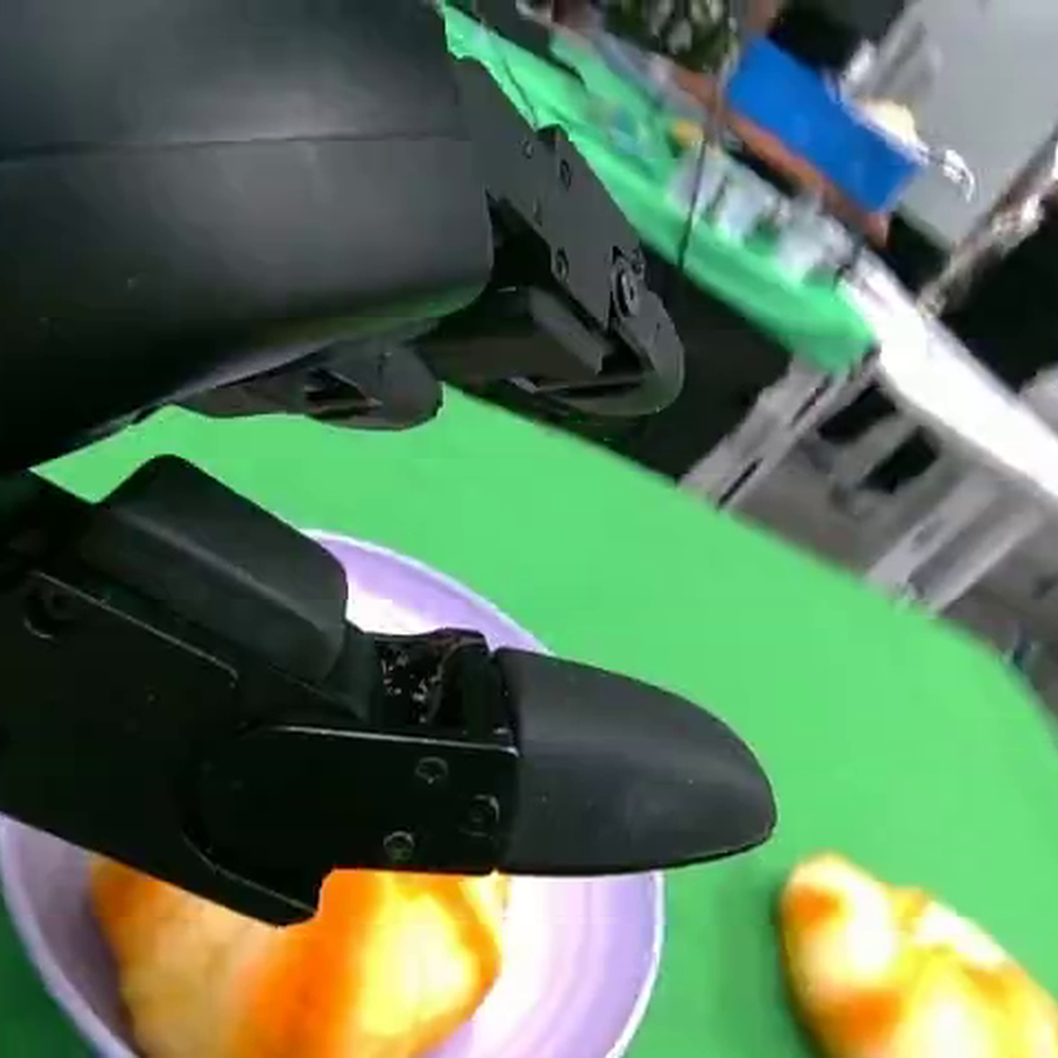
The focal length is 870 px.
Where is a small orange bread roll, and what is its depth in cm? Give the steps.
Position in the image: (397, 959)
Edge pixels: (115, 958), (496, 973)
Apparent size = sqrt((496 - 115)**2 + (973 - 958)**2) = 381 px
True size ~ 8.5 cm
Depth = focal length * true size / apparent size = 870 * 8.5 / 381 = 19.4 cm
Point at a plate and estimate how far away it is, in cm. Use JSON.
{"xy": [569, 997], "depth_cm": 24.7}
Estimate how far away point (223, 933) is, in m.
0.177
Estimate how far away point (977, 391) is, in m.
1.408
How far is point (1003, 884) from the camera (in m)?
0.422
